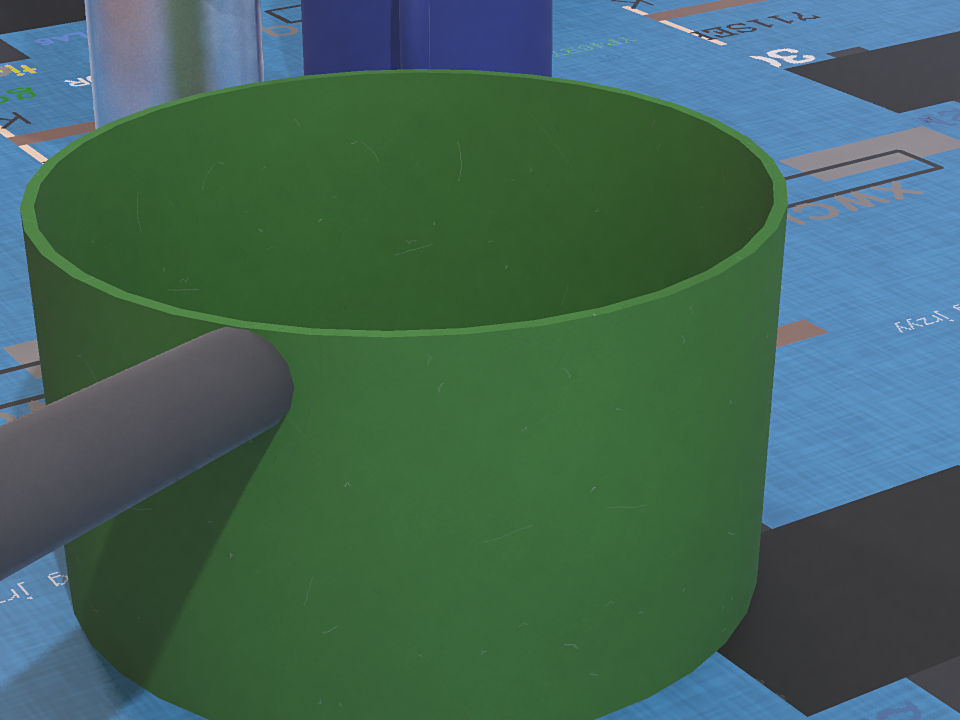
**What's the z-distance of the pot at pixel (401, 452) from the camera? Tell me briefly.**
Maybe 429 millimeters.

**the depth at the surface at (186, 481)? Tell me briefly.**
Maybe 445 millimeters.

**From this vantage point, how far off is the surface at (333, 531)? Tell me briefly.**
Roughly 438 millimeters from the viewpoint.

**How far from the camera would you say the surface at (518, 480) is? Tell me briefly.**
Maybe 436 millimeters.

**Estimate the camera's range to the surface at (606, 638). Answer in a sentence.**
It's about 462 millimeters away.

